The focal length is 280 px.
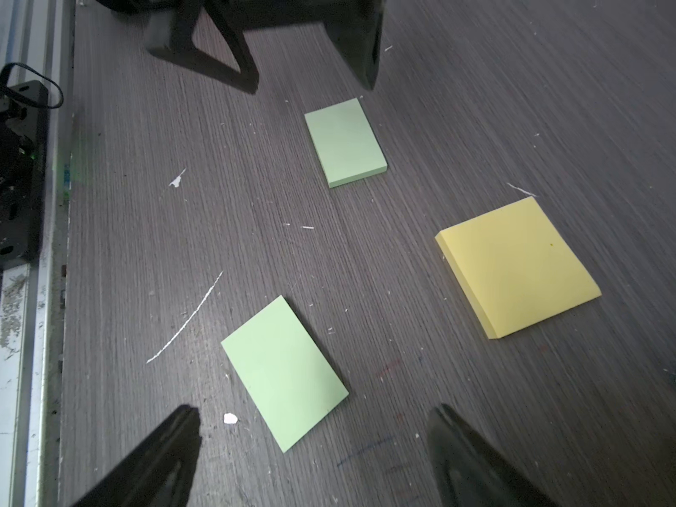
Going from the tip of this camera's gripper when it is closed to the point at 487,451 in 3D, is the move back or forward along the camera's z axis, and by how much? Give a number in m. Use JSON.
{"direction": "back", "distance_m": 0.023}

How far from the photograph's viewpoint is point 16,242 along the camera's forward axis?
21.3 centimetres

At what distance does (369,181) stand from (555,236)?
139 mm

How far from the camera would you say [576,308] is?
206 mm

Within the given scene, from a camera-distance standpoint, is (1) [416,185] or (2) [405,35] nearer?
(1) [416,185]

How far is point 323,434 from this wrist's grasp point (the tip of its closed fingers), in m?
0.10

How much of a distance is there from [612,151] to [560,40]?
0.415ft

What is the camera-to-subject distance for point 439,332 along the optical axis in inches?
7.89

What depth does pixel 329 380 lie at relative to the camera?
0.18 meters

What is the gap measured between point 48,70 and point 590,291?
21.74 inches

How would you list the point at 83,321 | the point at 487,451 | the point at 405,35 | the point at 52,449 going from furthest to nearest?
the point at 405,35, the point at 83,321, the point at 52,449, the point at 487,451

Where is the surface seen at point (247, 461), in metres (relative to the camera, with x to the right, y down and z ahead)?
(-0.057, 0.122, 0.174)

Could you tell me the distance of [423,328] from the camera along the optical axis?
0.662 ft

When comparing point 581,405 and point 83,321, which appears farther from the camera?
point 83,321

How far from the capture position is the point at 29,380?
188 mm

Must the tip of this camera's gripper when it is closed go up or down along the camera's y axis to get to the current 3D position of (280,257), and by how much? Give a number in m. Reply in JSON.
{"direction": "up", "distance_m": 0.048}

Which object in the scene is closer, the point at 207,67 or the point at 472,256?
the point at 207,67

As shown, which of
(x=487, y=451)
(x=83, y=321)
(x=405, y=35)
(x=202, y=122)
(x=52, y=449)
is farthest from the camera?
(x=405, y=35)

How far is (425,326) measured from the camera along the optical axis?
20.2 cm

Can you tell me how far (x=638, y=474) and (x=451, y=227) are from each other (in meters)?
0.17

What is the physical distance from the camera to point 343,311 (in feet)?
0.68

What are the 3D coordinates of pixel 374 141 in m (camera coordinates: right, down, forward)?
(0.030, -0.090, 0.248)

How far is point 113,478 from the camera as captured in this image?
0.06 metres

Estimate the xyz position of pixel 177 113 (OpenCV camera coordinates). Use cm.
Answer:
(-16.2, -13.1, 27.5)

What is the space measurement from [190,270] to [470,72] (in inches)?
12.10

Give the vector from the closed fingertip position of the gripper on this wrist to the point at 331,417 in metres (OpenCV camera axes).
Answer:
(0.001, 0.047, 0.088)

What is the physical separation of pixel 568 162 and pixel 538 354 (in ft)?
0.50
